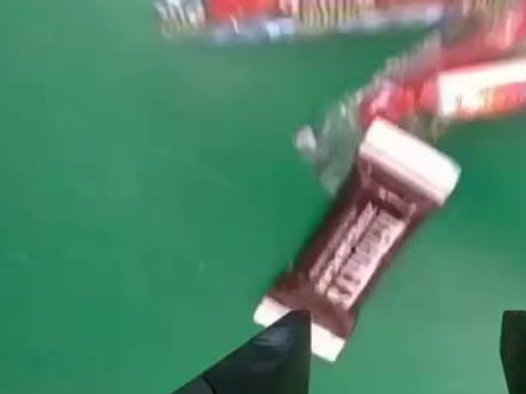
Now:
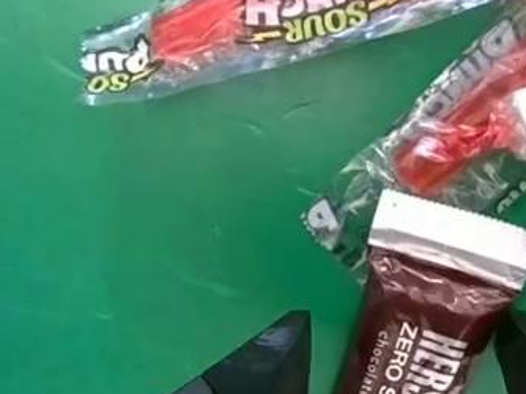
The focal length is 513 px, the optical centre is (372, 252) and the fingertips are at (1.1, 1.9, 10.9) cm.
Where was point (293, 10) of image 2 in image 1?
[309, 0]
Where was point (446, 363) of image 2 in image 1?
[388, 234]
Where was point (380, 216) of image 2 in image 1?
[371, 136]
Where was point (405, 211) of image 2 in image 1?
[386, 136]
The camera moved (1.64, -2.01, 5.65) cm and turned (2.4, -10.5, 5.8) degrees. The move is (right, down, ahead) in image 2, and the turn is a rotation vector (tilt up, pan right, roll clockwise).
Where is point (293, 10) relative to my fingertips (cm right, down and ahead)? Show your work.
In image 1: (309, 0)
Lens distortion: small
Corrected for the turn = (309, 0) rotated by (-2.4, 10.5, -5.8) degrees = (380, 31)
Parallax in x = 380 − 293 = 87 px
Pixels from centre = 380 − 372 = 8 px
Depth = (focal length × move right − pixels from centre × move ahead) ÷ parallax = (513 × 1.64 − 8 × 5.65) ÷ 87 = (841.32 − 45.2) ÷ 87 = 796.12 ÷ 87 = 9.2 cm
Right of the camera = (x − centre x) × depth ÷ focal length = (293 − 372) × 9.2 ÷ 513 = -1.4 cm
Down from the camera = (y − centre y) × depth ÷ focal length = (10 − 252) × 9.2 ÷ 513 = -4.3 cm
Offset = (right, down, depth) − fingertips = (-1.4, -4.3, 9.2) − (1.1, 1.9, 10.9) = (-2.5, -6.2, -1.7) cm
Between the fingers? no
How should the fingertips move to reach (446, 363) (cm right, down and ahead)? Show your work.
In image 1: (388, 234)
Lens distortion: small
Corrected for the turn = (388, 234) rotated by (-2.4, 10.5, -5.8) degrees = (483, 249)
Parallax in y = 249 − 363 = -114 px
Pixels from centre = 249 − 252 = -3 px
Depth = (focal length × move down − pixels from centre × move ahead) ÷ parallax = (513 × (-2.01) − (-3) × 5.65) ÷ (-114) = (-1031.13 − (-16.95)) ÷ (-114) = -1014.18 ÷ (-114) = 8.9 cm
Right of the camera = (x − centre x) × depth ÷ focal length = (446 − 372) × 8.9 ÷ 513 = 1.3 cm
Down from the camera = (y − centre y) × depth ÷ focal length = (363 − 252) × 8.9 ÷ 513 = 1.9 cm
Offset = (right, down, depth) − fingertips = (1.3, 1.9, 8.9) − (1.1, 1.9, 10.9) = (0.2, 0.0, -2.0) cm
Between the fingers? yes
